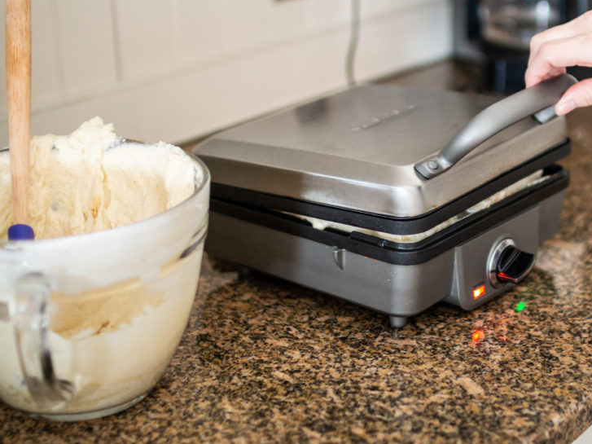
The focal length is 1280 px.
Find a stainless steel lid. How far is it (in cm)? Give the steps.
Position in the image: (379, 149)
Endpoints: (202, 159), (565, 132)
Span in the image = √((565 − 202)² + (159 − 132)²) = 364 px
Physical span ≈ 34.9 cm
Depth = focal length × physical span ÷ span in the image = 1280 × 34.9 ÷ 364 = 122.7 cm
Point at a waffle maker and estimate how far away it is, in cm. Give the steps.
Position in the image: (392, 192)
Endpoints: (212, 205), (565, 182)
Span in the image = √((565 − 212)² + (205 − 182)²) = 354 px
Physical span ≈ 33.5 cm
Depth = focal length × physical span ÷ span in the image = 1280 × 33.5 ÷ 354 = 121.1 cm
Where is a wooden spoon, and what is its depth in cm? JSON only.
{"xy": [19, 91], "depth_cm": 108.4}
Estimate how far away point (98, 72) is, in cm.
150.0
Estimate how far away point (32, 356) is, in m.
0.984
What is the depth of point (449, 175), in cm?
116.9
